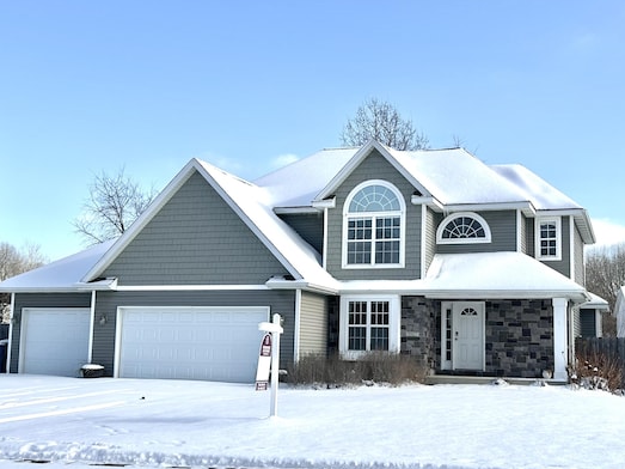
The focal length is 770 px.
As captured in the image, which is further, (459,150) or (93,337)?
(459,150)

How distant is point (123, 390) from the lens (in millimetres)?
16951

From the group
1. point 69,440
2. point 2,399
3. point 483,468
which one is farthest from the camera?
point 2,399

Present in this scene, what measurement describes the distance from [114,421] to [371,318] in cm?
1076

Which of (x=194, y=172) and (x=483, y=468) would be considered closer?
(x=483, y=468)

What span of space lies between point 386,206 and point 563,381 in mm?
6667

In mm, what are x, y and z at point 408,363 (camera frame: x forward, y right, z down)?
(19389, 2411, 3240)

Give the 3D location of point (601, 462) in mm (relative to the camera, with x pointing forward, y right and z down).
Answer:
(8163, 3092, 2435)

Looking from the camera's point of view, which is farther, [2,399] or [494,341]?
[494,341]

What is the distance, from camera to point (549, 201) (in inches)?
934

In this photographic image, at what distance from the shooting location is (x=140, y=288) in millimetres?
20812

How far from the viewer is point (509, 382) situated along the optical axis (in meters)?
19.7

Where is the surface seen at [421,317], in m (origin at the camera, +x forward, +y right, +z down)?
(21.09, 2.99, 2.28)

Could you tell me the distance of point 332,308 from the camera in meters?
21.8

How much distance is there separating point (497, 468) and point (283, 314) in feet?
39.1

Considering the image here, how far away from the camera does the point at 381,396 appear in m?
15.3

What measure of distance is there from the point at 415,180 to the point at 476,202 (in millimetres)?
2238

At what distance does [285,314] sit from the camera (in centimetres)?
1946

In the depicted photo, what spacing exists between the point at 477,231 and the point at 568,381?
519cm

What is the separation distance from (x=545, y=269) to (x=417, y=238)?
11.8 feet

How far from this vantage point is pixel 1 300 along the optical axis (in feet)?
156

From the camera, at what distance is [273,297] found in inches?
772

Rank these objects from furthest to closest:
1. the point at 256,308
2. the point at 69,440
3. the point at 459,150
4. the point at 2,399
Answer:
the point at 459,150 → the point at 256,308 → the point at 2,399 → the point at 69,440
